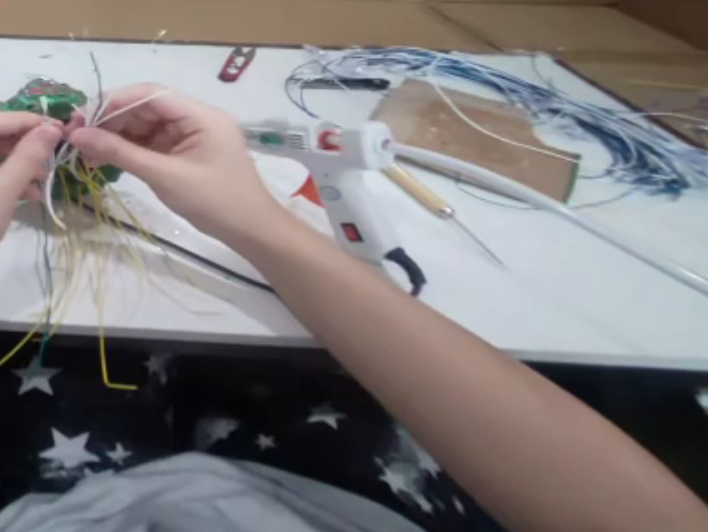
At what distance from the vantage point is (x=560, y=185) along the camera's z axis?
55.8cm

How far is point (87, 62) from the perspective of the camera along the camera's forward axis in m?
0.504

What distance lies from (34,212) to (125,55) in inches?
11.66

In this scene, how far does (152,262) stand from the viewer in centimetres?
36.6

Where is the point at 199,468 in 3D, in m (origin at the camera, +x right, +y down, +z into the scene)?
(-0.102, 0.180, 0.470)

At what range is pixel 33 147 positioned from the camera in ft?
0.841

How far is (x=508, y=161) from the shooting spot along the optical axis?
554 millimetres

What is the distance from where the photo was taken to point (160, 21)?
60.0cm

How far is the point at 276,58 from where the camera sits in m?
0.603

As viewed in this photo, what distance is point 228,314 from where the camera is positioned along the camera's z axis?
14.29 inches

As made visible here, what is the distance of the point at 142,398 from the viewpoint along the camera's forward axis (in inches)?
18.25

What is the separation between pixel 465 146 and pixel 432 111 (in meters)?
0.053

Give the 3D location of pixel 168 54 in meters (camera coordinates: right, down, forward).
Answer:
(-0.145, -0.267, 0.560)

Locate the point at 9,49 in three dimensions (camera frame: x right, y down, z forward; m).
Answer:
(-0.295, -0.261, 0.479)
